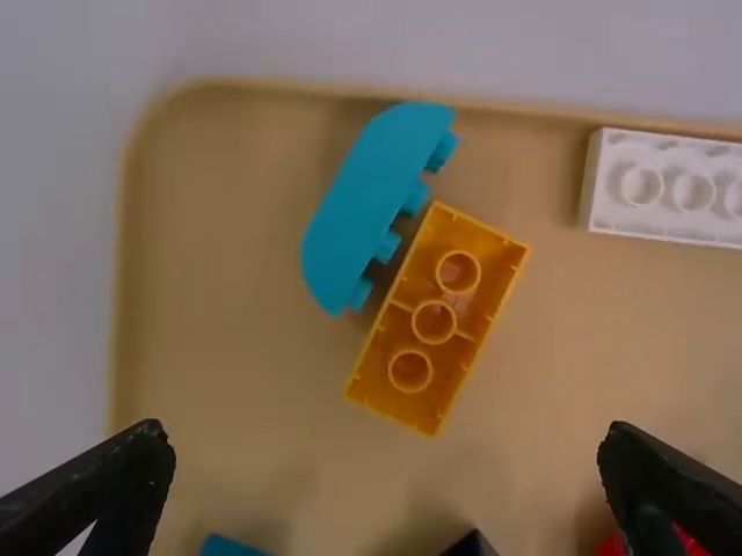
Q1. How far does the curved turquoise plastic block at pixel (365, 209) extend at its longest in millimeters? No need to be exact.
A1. 62mm.

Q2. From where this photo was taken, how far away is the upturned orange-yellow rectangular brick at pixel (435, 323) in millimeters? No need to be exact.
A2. 138mm.

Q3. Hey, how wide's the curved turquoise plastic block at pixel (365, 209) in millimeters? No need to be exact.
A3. 20mm.

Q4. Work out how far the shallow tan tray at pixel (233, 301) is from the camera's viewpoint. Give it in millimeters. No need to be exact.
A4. 158mm.

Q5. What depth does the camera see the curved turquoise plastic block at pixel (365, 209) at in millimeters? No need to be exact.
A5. 124mm.

